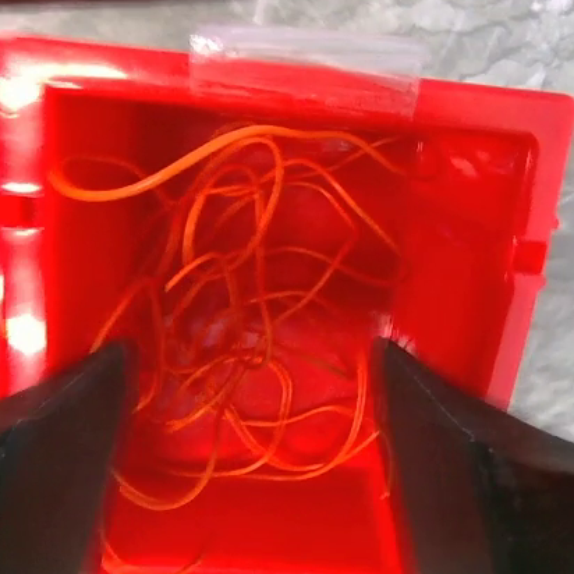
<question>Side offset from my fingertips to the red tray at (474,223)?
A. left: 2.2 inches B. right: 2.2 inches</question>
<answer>B</answer>
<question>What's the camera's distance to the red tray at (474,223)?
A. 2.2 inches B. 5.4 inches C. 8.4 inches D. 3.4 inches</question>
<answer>B</answer>
